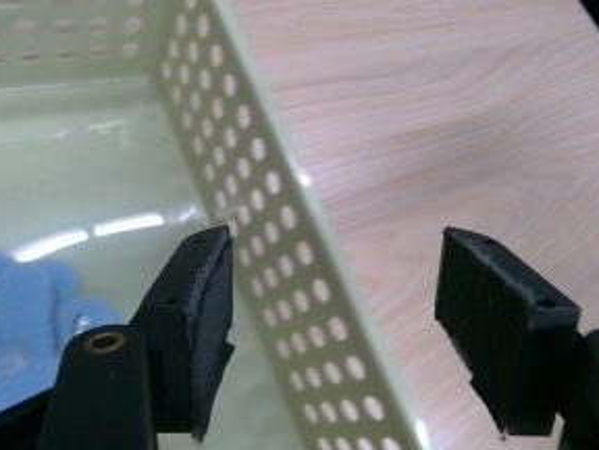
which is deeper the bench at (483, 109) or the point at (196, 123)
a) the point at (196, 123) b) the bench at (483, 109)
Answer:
b) the bench at (483, 109)
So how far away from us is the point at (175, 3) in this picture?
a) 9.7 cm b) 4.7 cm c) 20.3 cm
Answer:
c) 20.3 cm
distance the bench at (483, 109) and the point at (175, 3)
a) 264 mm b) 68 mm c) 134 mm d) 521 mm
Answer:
a) 264 mm
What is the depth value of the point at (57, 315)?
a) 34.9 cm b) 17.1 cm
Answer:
b) 17.1 cm
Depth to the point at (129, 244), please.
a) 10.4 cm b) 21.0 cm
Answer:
b) 21.0 cm
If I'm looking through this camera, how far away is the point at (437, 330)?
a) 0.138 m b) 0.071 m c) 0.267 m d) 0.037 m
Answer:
c) 0.267 m
